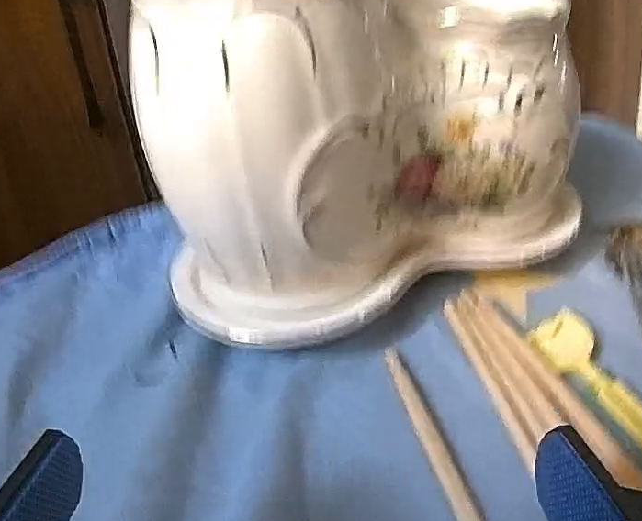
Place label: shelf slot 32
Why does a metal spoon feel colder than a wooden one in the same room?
Metal conducts heat away from your hand faster than wood does.
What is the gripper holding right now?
Nothing
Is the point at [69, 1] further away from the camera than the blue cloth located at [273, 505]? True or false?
True.
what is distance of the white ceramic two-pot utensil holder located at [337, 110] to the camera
Approx. 158 mm.
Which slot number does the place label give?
The label gives slot 32.
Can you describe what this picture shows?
A glossy white ceramic piece with painted flowers stands on a blue cloth near some thin wooden sticks and a yellow object, with two blue gripper fingers at the bottom edge.
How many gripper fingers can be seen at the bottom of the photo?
Two
